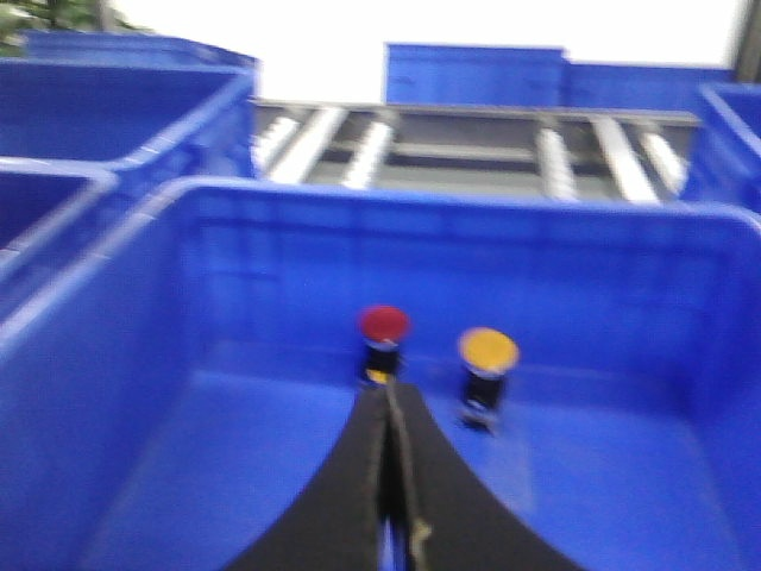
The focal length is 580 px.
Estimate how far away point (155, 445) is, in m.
0.416
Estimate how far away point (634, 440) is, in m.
0.420
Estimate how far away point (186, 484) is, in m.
0.394
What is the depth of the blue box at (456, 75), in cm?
106.7
